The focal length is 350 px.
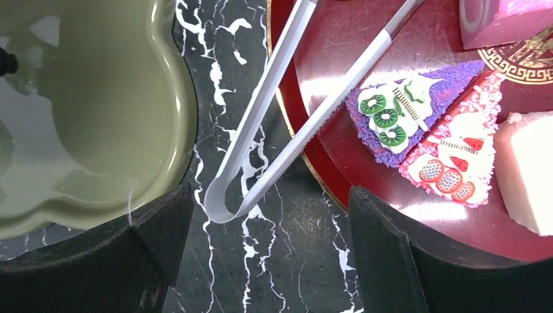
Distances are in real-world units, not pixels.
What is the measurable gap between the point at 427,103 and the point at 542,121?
0.054m

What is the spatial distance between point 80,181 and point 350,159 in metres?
0.201

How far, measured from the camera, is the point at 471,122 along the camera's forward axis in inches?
6.62

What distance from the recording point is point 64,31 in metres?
0.249

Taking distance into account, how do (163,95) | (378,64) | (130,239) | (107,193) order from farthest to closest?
(107,193) → (163,95) → (378,64) → (130,239)

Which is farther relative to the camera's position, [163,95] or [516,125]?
[163,95]

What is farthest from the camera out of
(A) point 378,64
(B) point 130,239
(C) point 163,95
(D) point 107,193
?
(D) point 107,193

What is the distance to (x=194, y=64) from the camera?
23.6 cm

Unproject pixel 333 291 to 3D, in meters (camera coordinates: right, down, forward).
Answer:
(0.039, 0.092, 0.235)

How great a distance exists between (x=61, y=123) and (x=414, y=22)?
0.842 ft

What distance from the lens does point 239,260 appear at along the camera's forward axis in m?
0.247

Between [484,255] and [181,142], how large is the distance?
0.193m

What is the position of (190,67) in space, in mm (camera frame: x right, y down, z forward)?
(-59, -61, 237)

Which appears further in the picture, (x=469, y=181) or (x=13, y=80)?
(x=13, y=80)

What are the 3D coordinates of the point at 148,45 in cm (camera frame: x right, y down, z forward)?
(-8.6, -7.5, 23.4)

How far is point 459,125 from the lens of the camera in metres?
0.170

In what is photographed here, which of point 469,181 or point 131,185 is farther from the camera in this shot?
point 131,185

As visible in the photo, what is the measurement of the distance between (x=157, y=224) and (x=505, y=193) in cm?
18.7

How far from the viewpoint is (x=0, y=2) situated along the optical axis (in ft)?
0.830

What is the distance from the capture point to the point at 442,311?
6.3 cm

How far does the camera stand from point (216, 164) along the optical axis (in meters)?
0.242

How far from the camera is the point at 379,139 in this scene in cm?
18.1

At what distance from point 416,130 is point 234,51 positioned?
0.126 m
